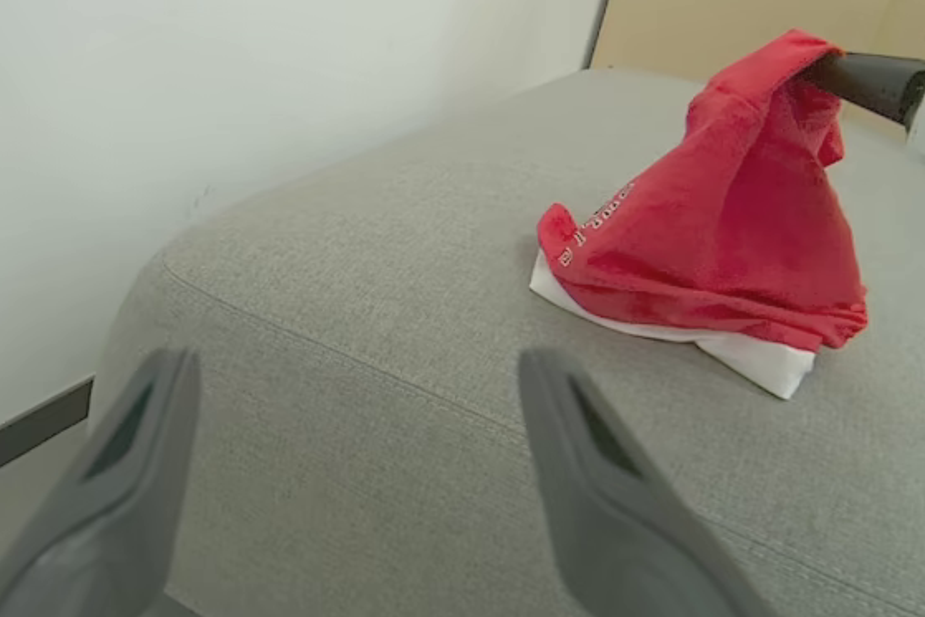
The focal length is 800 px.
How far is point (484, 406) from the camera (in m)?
0.422
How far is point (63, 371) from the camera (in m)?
0.837
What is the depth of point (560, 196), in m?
0.606
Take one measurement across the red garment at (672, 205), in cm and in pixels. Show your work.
Physical span ≈ 16.7 cm
Edge pixels: (539, 221), (830, 187)
Span in pixels = √((830 - 539)² + (221 - 187)²) = 293 px
